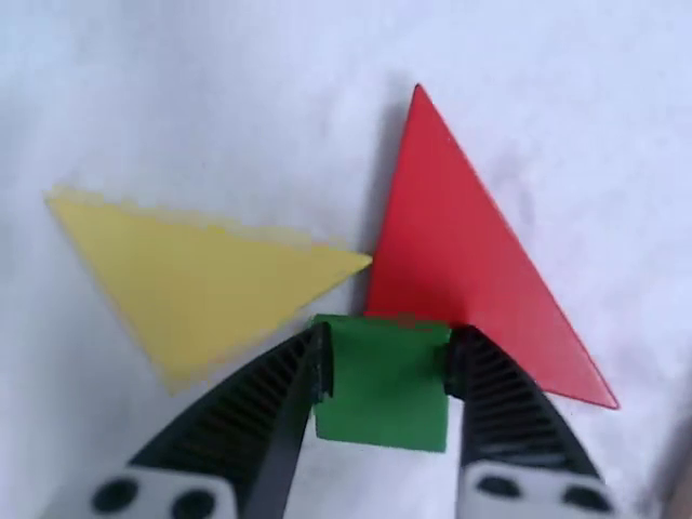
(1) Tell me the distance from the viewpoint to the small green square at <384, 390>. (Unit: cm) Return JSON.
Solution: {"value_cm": 13.8}
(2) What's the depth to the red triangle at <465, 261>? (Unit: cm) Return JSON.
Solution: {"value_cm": 14.6}
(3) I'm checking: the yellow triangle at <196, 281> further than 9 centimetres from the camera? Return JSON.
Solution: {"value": true}
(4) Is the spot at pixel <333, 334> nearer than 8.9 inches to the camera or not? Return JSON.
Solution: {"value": true}
